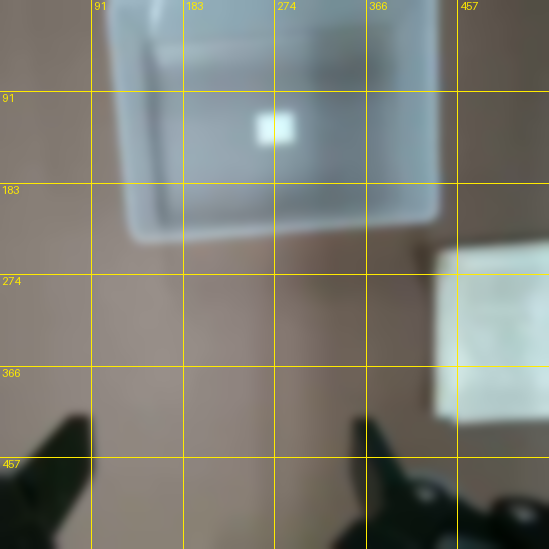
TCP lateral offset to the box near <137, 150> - Left: 4.7 inches
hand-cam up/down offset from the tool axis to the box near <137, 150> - Up: 5.9 inches
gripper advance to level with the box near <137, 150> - 13.8 inches
